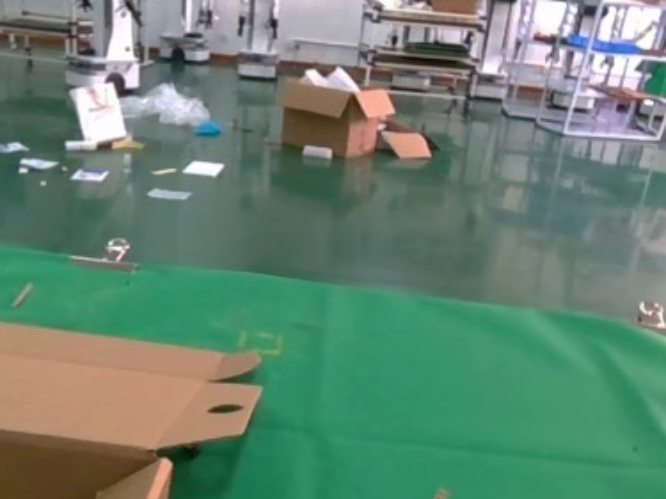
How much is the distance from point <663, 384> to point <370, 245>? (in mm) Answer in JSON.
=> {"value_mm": 2474}
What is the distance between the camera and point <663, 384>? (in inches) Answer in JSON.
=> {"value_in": 24.2}
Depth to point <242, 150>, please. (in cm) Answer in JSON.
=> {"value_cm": 417.1}
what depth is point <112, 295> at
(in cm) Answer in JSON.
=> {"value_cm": 67.5}
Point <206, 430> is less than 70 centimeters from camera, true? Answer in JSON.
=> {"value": true}
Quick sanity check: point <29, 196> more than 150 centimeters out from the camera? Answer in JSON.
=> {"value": true}
